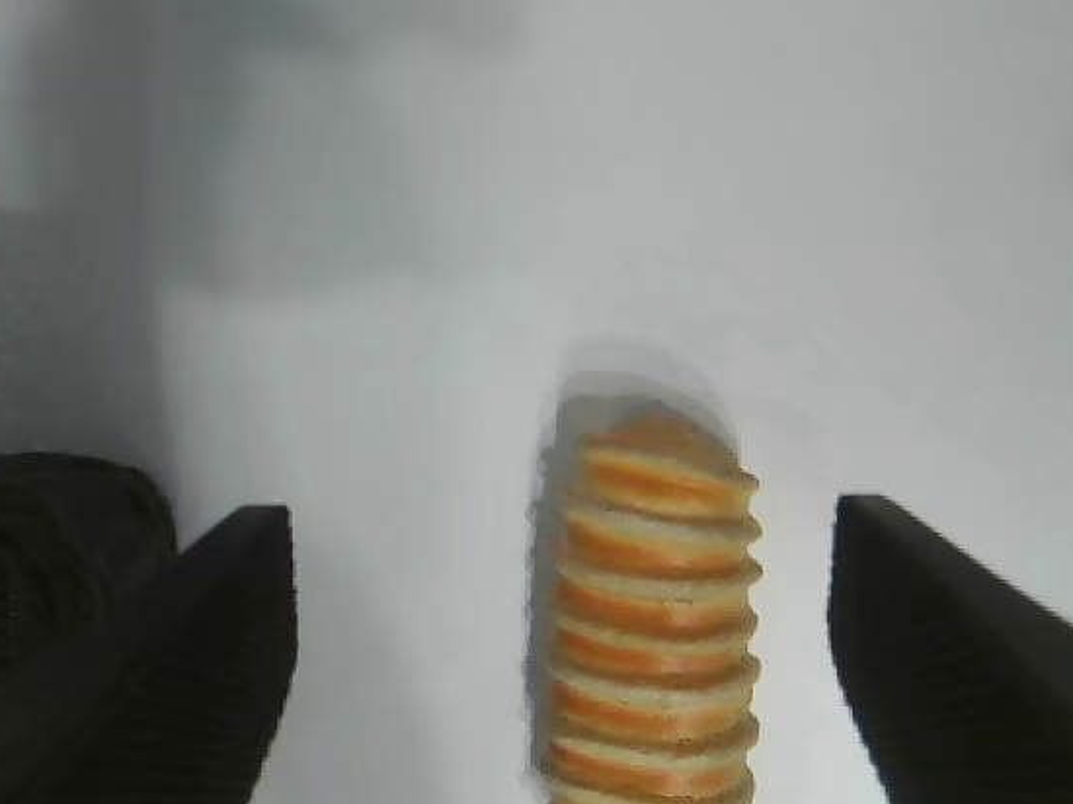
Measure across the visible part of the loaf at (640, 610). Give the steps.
Actual span ≈ 5.5 cm
Opposite edges: (555, 607), (753, 615)
Span in the image = √((753 − 555)² + (615 − 607)²) = 198 px
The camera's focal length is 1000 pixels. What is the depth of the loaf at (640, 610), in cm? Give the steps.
Distance = focal length × actual span / span in the image = 1000 × 5.5 / 198 = 27.8 cm
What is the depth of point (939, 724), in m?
0.094
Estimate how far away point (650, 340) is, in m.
0.292
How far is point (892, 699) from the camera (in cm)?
10.4
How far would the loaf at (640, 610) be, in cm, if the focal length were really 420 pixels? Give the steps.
Distance = focal length × actual span / span in the image = 420 × 5.5 / 198 = 11.7 cm
